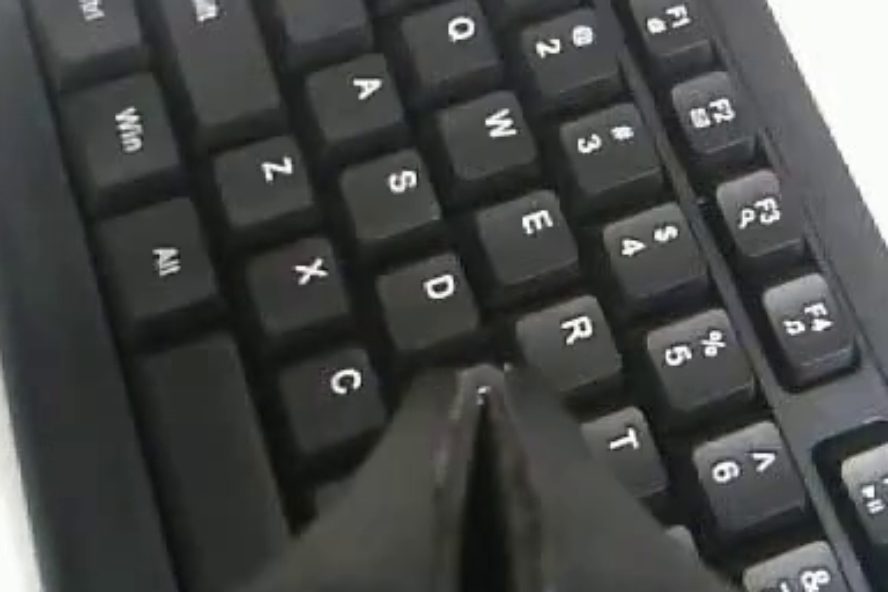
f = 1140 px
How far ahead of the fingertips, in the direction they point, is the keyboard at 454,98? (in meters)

0.087 meters

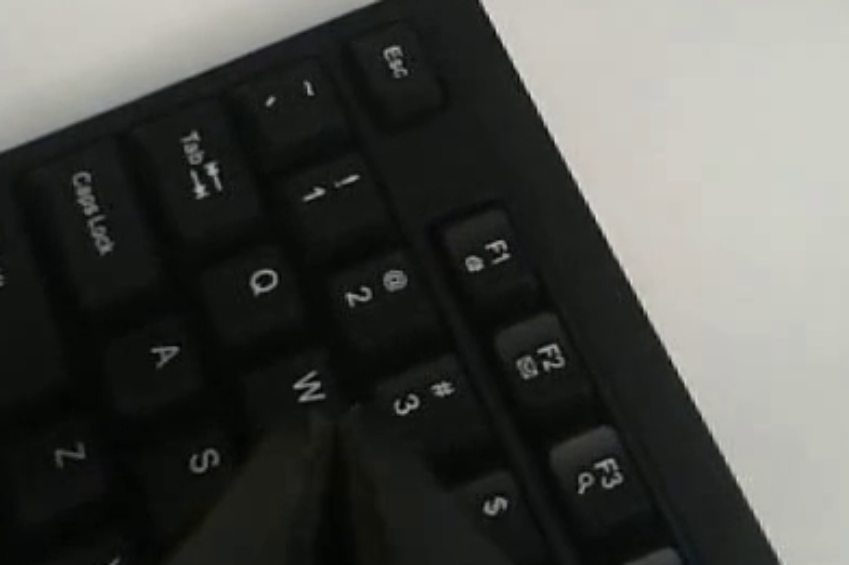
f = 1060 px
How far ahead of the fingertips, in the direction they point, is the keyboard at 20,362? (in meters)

0.053 meters

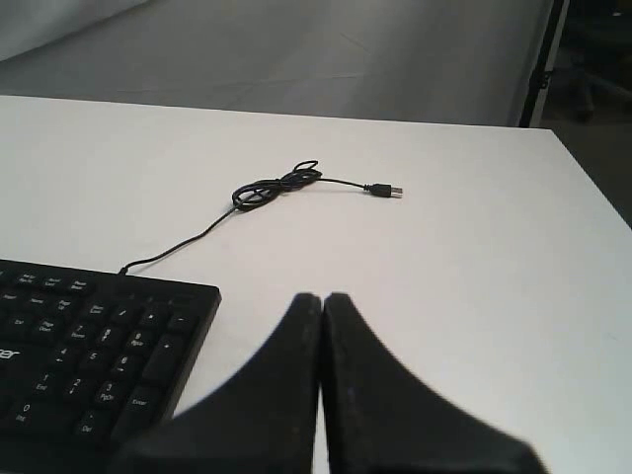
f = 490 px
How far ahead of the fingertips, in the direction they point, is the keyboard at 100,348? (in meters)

0.146 meters

